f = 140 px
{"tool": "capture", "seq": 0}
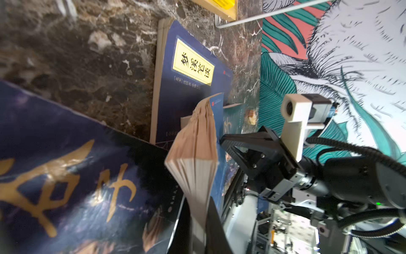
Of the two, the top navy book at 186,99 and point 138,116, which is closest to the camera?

Pretty sure it's point 138,116.

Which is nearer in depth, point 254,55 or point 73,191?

Point 73,191, I think.

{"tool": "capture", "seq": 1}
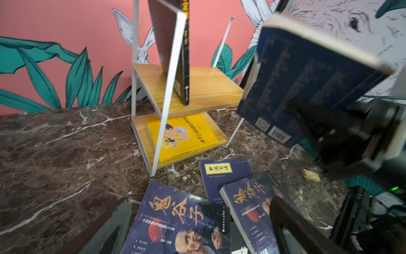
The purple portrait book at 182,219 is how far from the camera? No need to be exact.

The purple portrait book at 182,219 sits about 32 cm away.

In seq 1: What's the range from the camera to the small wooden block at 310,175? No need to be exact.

I'd say 56 cm.

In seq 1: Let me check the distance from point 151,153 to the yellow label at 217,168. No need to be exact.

21 cm

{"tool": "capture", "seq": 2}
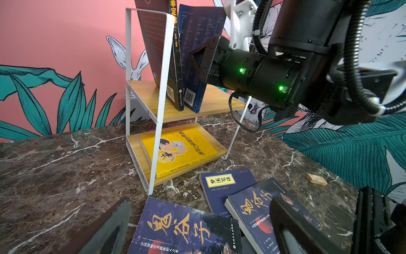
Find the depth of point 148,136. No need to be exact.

Its depth is about 45 cm.

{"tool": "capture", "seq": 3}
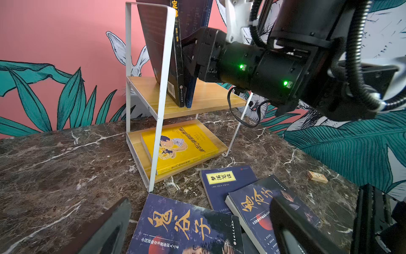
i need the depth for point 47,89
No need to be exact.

It's about 40 cm away.

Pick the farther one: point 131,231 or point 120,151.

Point 120,151 is the farther one.

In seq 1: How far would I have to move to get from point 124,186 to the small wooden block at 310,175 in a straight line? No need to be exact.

It comes to 66 cm.

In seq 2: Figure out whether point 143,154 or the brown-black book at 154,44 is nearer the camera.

The brown-black book at 154,44 is the nearer one.

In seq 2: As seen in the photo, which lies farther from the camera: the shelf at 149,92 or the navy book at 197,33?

The shelf is farther.

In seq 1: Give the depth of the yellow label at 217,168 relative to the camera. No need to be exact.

About 46 cm from the camera.

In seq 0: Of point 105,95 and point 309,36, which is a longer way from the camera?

My answer is point 309,36.

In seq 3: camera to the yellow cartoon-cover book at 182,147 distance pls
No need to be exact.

Estimated at 44 cm.

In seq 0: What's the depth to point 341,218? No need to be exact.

The depth is 24 cm.

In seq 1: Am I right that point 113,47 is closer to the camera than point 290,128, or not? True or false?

False

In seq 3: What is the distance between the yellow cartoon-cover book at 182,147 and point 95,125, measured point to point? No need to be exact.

33 cm or so.

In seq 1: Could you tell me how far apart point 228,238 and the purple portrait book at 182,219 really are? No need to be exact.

Best guess: 11 cm.

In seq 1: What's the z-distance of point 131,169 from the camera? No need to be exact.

About 39 cm.

